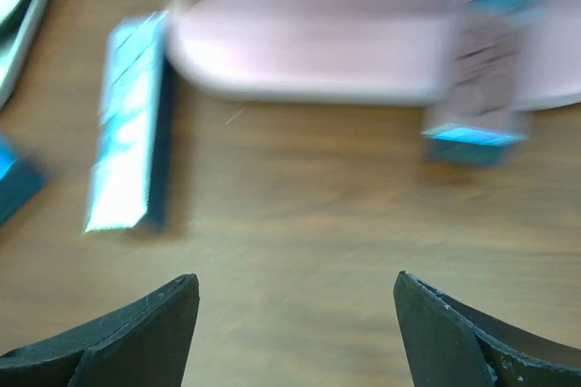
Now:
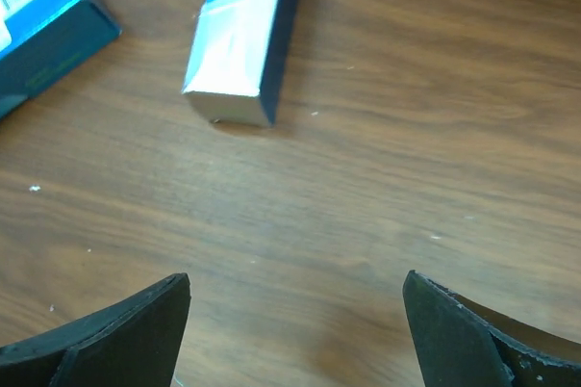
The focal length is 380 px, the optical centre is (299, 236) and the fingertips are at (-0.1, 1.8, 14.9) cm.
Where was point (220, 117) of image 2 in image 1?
[118, 234]
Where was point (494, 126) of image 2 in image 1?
[322, 209]
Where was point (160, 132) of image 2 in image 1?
[74, 253]
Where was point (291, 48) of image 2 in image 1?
[169, 176]
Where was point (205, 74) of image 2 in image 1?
[102, 205]
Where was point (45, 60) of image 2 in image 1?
out of view
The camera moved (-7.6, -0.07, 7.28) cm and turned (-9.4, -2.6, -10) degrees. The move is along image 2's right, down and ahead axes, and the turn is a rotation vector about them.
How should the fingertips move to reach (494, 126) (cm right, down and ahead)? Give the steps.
Same point in image 1: (322, 209)
Lens distortion: small
Corrected for the turn = (322, 209) rotated by (9.4, 2.6, 10) degrees = (350, 151)
Disparity in x = 350 - 494 = -144 px
Pixels from centre = 350 - 299 = 51 px
Depth = (focal length × move right - pixels from centre × move ahead) / disparity = (380 × (-7.6) - 51 × 7.28) / (-144) = (-2888 - 371.28) / (-144) = -3259.28 / (-144) = 22.6 cm
Right of the camera ≈ 11.8 cm
Down from the camera ≈ -6.6 cm
Offset = (right, down, depth) - fingertips = (11.8, -6.6, 22.6) - (-0.1, 1.8, 14.9) = (11.9, -8.4, 7.7) cm
Is that point where the fingertips would close? no
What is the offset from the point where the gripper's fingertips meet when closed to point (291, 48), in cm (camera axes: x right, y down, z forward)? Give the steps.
Same point in image 1: (169, 176)
Lens distortion: small
Corrected for the turn = (169, 176) rotated by (9.4, 2.6, 10) degrees = (201, 90)
Disparity in x = 201 - 291 = -90 px
Pixels from centre = 201 - 299 = -98 px
Depth = (focal length × move right - pixels from centre × move ahead) / disparity = (380 × (-7.6) - (-98) × 7.28) / (-90) = (-2888 - (-713.44)) / (-90) = -2174.56 / (-90) = 24.2 cm
Right of the camera = (x - centre x) × depth / focal length = (291 - 299) × 24.2 / 380 = -0.5 cm
Down from the camera = (y - centre y) × depth / focal length = (48 - 236) × 24.2 / 380 = -12.0 cm
Offset = (right, down, depth) - fingertips = (-0.5, -12.0, 24.2) - (-0.1, 1.8, 14.9) = (-0.4, -13.8, 9.3) cm
Is that point where the fingertips would close? no
